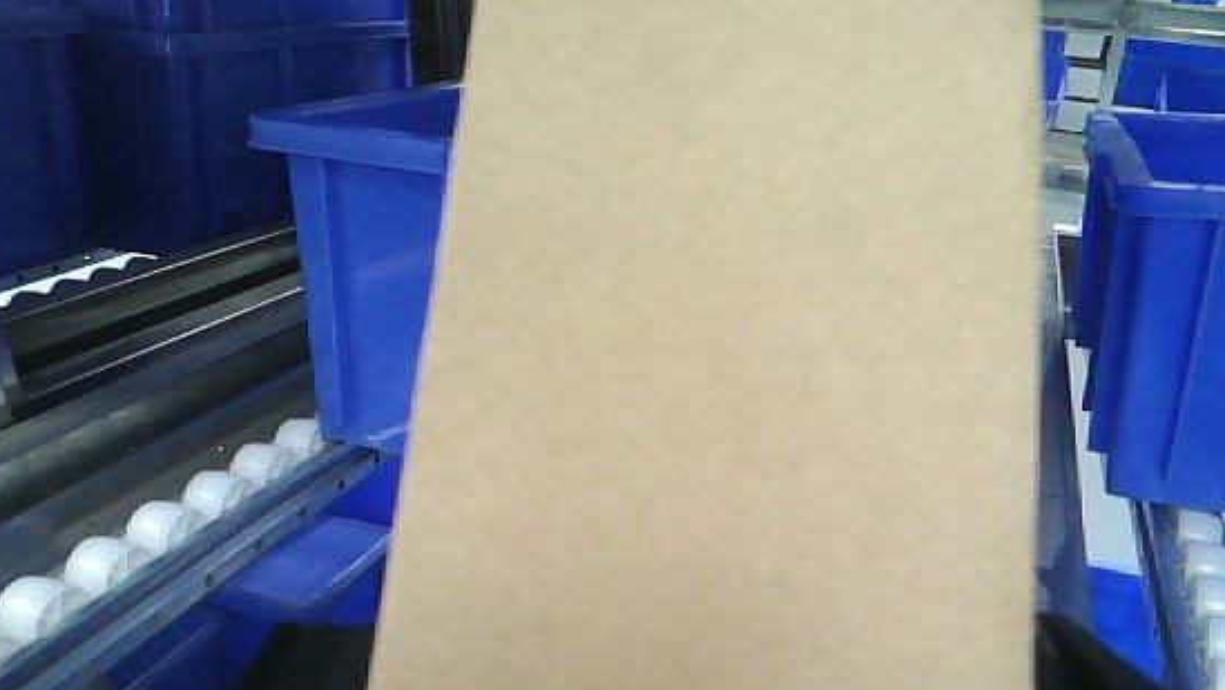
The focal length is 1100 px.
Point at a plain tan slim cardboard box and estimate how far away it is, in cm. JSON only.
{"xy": [721, 405], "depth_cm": 8.7}
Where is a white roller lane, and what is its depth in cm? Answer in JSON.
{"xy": [119, 550], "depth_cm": 48.4}
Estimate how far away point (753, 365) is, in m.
0.09
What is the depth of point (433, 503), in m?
0.09
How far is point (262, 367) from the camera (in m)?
0.67
